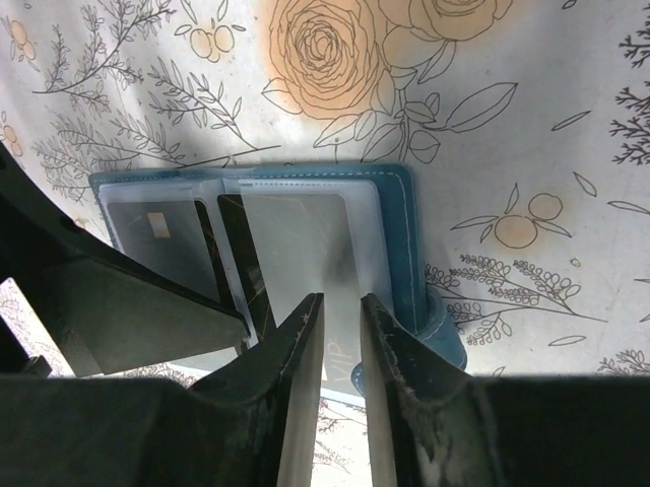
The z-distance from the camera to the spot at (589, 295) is 12.1cm.
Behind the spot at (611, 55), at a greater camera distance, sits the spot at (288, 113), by 4.9cm.
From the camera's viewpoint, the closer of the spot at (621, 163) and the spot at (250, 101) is the spot at (621, 163).
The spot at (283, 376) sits 7.8cm from the camera.
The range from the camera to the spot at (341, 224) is 14.4cm.
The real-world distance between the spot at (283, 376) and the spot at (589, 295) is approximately 9.3cm.
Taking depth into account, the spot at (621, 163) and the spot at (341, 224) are 7.9cm apart.
